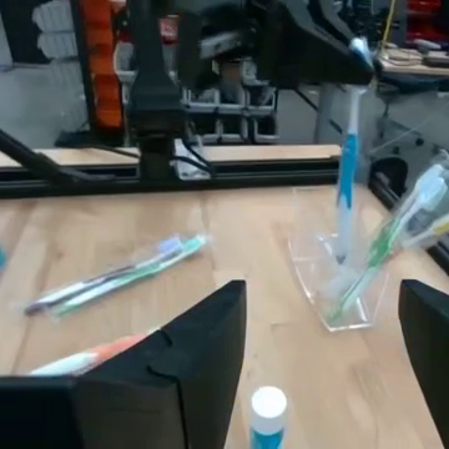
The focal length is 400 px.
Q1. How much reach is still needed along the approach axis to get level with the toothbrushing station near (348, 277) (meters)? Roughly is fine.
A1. 0.27 m

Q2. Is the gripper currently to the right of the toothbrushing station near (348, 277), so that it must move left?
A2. no

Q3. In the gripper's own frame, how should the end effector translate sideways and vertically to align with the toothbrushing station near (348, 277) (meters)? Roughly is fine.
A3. right by 0.06 m and down by 0.14 m

